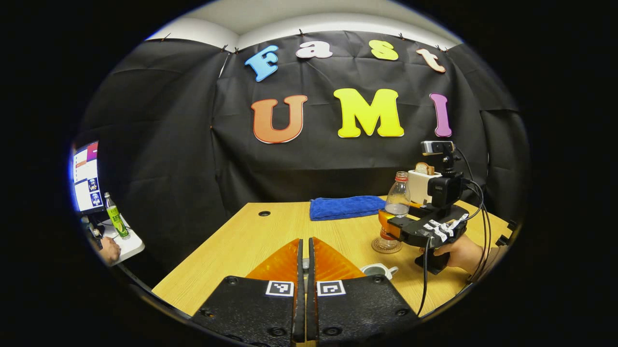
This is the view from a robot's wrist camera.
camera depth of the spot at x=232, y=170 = 77.6 cm
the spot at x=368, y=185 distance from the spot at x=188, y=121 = 98.9 cm
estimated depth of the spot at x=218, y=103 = 72.3 cm
